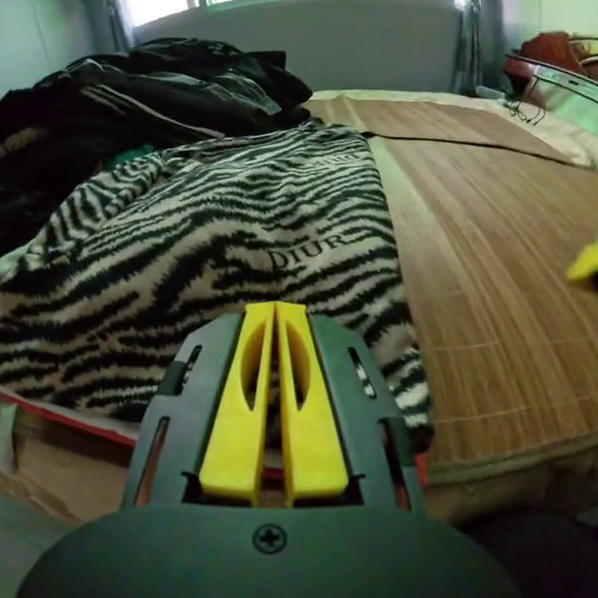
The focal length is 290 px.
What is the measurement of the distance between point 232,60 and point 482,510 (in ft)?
4.361

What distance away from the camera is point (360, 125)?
1.003 metres

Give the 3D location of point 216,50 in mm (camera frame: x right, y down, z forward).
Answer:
(-266, -887, 801)

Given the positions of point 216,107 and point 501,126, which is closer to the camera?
point 216,107

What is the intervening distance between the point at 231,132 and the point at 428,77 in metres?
2.667

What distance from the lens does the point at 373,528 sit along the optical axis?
4.8cm

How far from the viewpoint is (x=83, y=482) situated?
9.18 inches

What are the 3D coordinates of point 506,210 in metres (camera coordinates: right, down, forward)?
(0.473, -0.201, 0.566)

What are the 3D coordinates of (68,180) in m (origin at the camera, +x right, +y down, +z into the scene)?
(-0.504, -0.274, 0.500)

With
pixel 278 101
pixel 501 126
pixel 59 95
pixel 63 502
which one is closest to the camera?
pixel 63 502

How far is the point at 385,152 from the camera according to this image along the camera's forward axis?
2.646ft

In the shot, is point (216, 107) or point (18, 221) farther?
point (216, 107)

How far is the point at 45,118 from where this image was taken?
1.629ft

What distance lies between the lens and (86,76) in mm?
552

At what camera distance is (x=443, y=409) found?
28.2 cm

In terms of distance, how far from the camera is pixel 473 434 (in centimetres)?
25.7

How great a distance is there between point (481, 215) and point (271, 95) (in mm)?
804

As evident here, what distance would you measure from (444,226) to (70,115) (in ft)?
3.094

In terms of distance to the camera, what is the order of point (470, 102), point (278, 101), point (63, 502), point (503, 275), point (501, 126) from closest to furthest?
1. point (63, 502)
2. point (503, 275)
3. point (278, 101)
4. point (501, 126)
5. point (470, 102)

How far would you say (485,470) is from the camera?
0.757ft

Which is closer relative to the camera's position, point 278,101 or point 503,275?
point 503,275

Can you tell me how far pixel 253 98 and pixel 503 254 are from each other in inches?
31.96

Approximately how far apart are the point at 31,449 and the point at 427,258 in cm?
65.1
